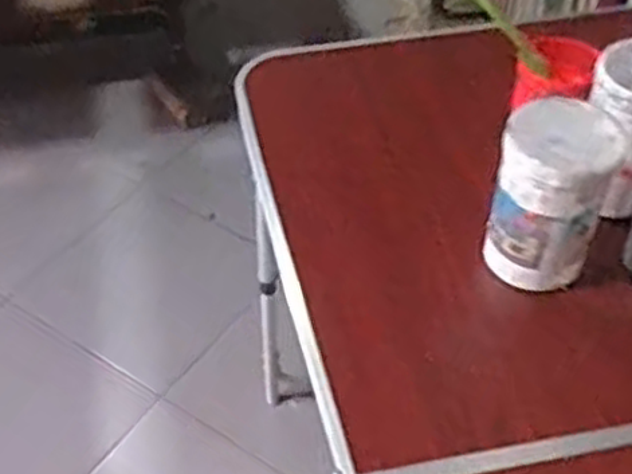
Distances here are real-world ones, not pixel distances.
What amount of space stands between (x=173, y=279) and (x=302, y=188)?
0.803 meters

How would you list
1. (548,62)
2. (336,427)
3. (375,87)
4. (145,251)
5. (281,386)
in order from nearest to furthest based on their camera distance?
(336,427) < (548,62) < (375,87) < (281,386) < (145,251)

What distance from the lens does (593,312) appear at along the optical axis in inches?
34.04

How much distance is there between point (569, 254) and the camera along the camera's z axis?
2.603 feet

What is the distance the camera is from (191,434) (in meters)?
1.495

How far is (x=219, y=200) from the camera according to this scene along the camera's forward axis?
1.751 meters

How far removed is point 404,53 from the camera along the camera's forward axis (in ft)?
3.552

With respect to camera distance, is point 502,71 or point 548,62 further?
point 502,71

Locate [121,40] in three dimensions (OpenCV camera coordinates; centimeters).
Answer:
(-46.4, -46.6, 210.3)

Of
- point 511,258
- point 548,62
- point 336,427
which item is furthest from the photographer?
point 548,62

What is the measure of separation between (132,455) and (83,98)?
39.66 inches

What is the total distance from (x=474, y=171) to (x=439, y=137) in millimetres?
59

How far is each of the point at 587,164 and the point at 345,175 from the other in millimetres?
302

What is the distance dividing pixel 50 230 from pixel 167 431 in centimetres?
54.2

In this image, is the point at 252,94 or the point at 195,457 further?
the point at 195,457

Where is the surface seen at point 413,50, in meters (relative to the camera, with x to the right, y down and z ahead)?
(0.118, -0.225, 1.087)

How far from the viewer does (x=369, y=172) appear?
0.971 m

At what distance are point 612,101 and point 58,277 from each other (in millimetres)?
1213

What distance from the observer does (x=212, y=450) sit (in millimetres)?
1497

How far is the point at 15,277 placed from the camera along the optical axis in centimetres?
172.4

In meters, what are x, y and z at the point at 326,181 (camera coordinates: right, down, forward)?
(0.011, -0.058, 0.948)

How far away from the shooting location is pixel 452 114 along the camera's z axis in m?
1.035

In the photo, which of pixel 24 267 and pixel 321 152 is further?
pixel 24 267
